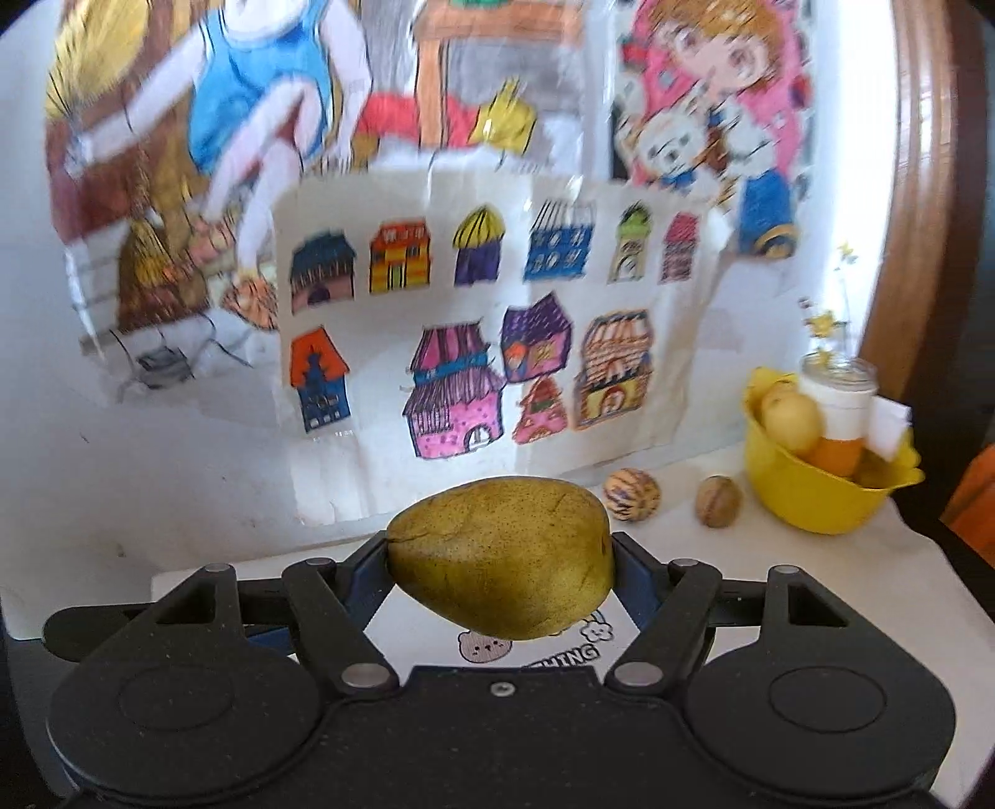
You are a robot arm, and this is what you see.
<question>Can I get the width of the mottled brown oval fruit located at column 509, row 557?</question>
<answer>0.061m</answer>
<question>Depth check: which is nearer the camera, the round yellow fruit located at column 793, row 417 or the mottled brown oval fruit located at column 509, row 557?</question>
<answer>The mottled brown oval fruit</answer>
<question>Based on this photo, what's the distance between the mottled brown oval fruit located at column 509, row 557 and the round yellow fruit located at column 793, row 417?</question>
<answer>0.338m</answer>
